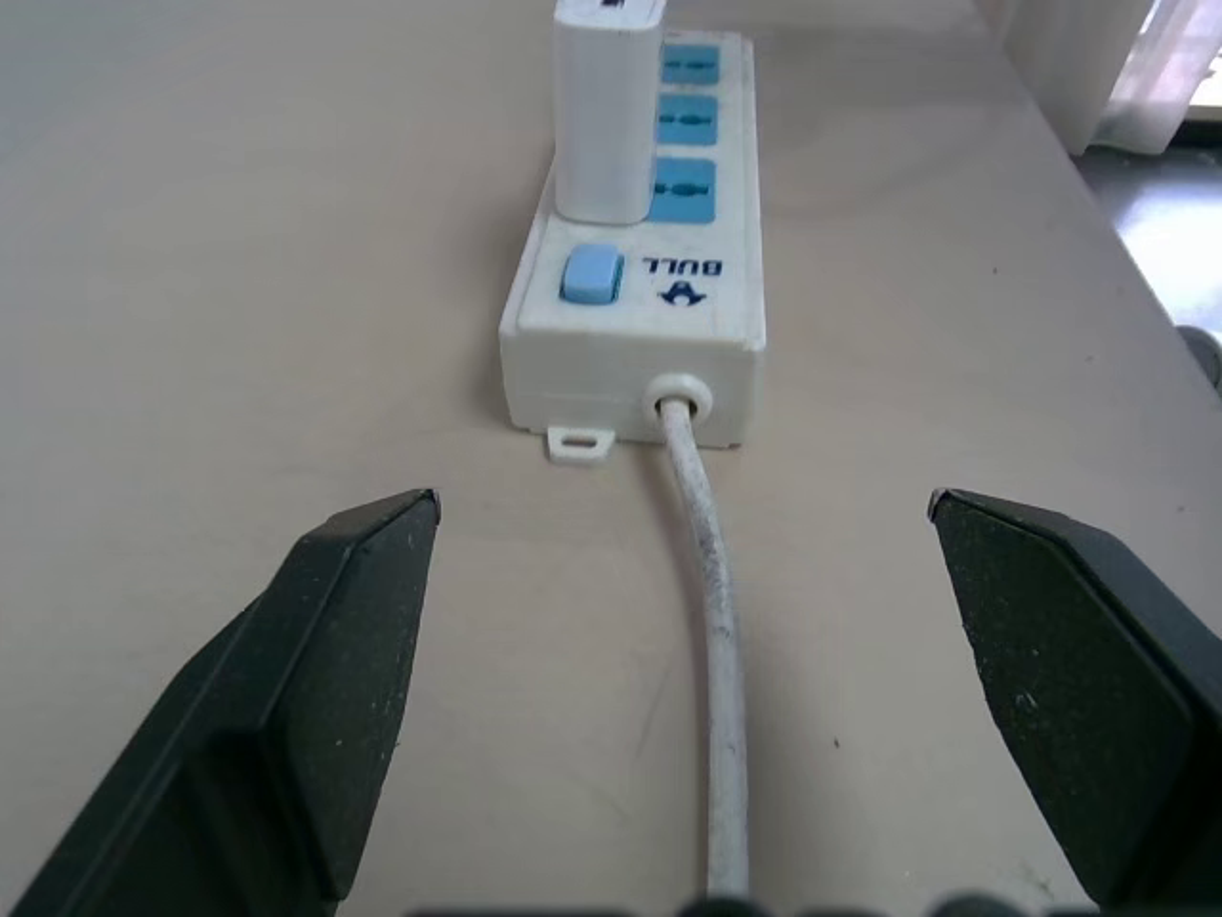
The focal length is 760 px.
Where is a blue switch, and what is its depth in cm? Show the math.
Location: (596, 266)
Edge pixels: (565, 269), (618, 278)
Size in pixels = sqrt((618 - 565)**2 + (278 - 269)**2) = 54 px
True size ~ 1.2 cm
Distance = focal length * true size / size in pixels = 760 * 1.2 / 54 = 16.9 cm
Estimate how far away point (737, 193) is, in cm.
18.9
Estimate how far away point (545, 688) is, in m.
0.13
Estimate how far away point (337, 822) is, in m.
0.07
